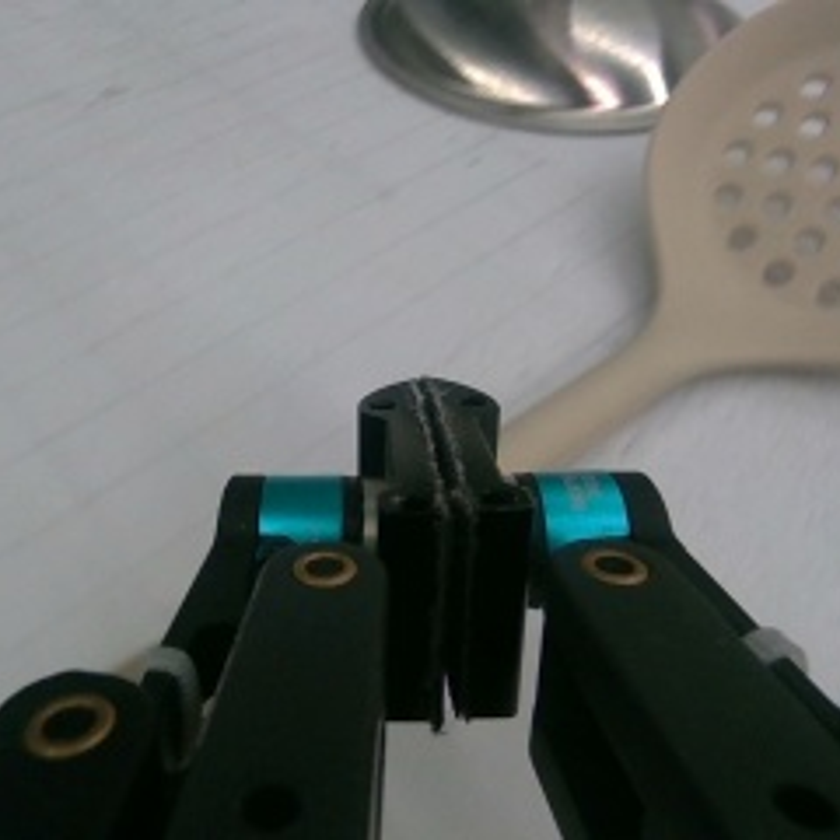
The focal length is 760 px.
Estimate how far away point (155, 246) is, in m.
0.21
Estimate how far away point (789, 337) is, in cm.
17.6
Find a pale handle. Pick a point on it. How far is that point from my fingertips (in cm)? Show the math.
Where the fingertips would meet: at (402, 477), depth ≈ 11.2 cm
Pale handle: at (614, 393), depth ≈ 17.1 cm
Ahead = object depth - fingertip depth = 17.1 - 11.2 = 5.9 cm
Right of the fingertips ≈ 5.2 cm
Down from the fingertips ≈ -1.4 cm
Distance = sqrt(ahead^2 + right^2 + down^2) = sqrt(5.9^2 + 5.2^2 + (-1.4)^2) = 8.0 cm
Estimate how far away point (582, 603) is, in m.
0.06
